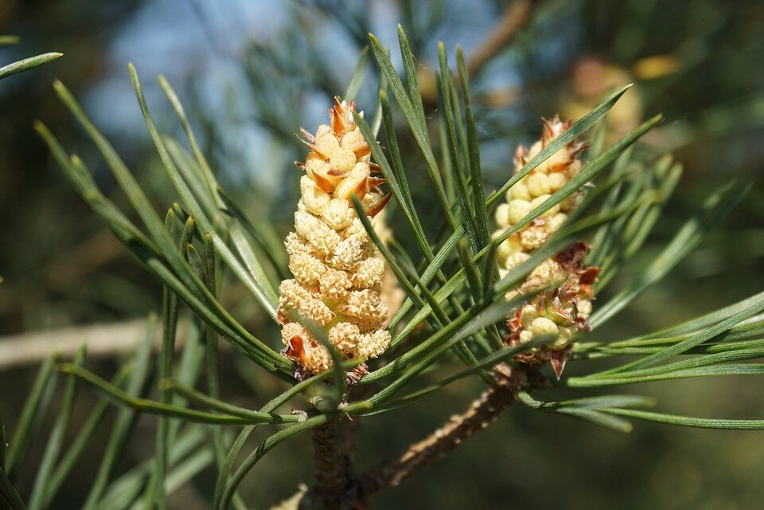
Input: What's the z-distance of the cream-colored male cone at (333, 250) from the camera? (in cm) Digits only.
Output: 11.1
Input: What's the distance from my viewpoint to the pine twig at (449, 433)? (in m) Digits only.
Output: 0.127
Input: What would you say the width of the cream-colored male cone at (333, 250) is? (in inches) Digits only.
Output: 0.4
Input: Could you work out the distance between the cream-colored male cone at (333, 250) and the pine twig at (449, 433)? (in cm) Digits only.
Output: 3.1
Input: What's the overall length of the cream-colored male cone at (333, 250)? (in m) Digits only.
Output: 0.029
